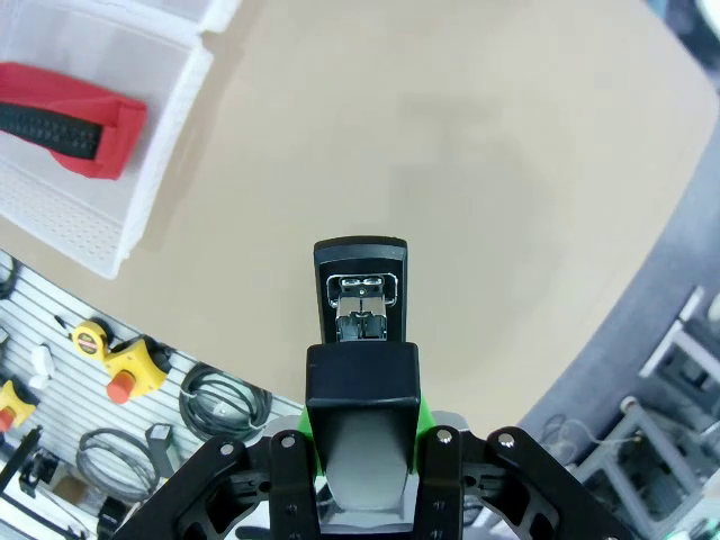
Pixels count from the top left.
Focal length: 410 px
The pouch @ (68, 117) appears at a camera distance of 234 mm.
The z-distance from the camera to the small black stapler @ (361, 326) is 130 mm.
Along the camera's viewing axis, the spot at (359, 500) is 127 mm out.
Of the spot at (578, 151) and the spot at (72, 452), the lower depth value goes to the spot at (578, 151).
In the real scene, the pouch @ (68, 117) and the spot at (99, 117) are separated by 29 mm, point to point.
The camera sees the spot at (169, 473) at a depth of 647 mm.
